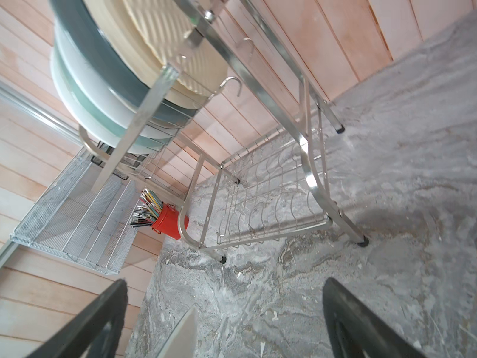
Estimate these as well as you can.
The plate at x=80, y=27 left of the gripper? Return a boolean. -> true
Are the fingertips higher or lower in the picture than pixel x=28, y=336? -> higher
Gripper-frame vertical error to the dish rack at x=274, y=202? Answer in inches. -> down 7.0 in
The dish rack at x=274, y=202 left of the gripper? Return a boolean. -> false
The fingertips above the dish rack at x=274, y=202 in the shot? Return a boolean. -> false
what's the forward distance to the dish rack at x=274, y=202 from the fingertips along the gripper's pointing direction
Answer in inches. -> around 13.1 in
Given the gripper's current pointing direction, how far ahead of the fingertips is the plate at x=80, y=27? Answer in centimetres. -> around 14.4 cm
